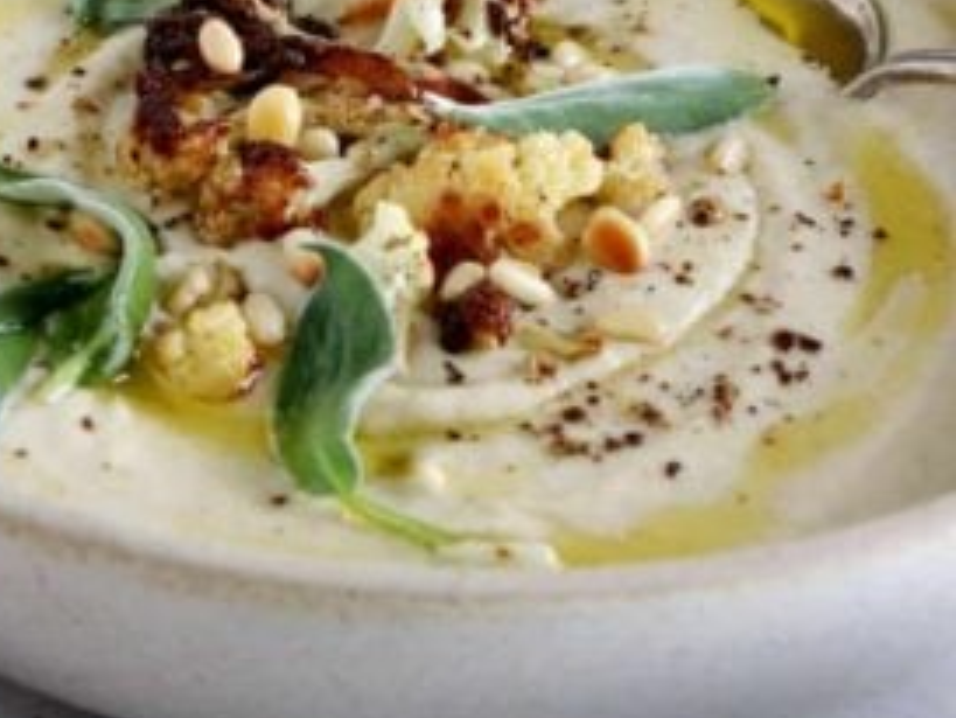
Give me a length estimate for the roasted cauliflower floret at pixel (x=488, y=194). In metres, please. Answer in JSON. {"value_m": 0.036}
